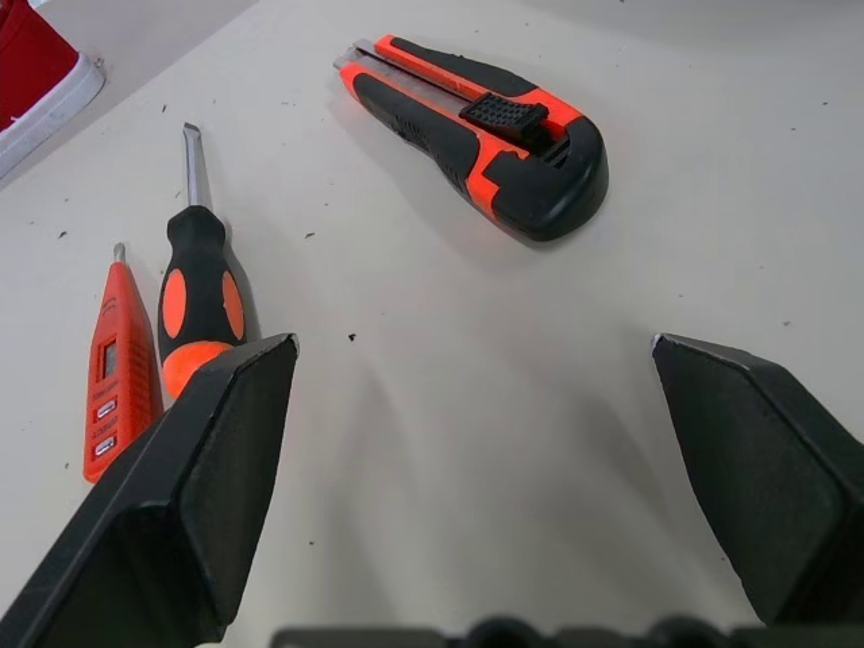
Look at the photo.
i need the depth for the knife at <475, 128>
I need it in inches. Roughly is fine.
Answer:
About 6 inches from the camera.
